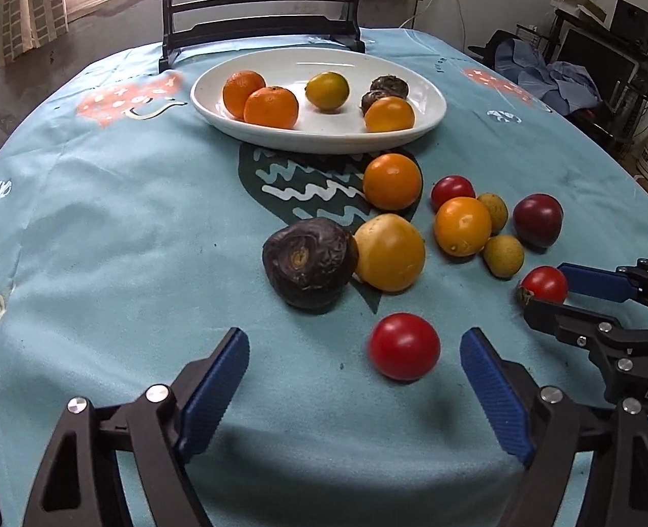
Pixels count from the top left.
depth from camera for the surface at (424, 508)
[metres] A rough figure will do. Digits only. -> 0.09
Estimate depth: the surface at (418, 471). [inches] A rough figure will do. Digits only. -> 4
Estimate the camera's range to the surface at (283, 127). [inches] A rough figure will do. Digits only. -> 9
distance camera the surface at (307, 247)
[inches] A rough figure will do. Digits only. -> 6
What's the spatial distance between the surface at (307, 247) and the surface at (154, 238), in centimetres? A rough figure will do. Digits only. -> 10
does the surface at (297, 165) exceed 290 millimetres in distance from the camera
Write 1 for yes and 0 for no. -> 0
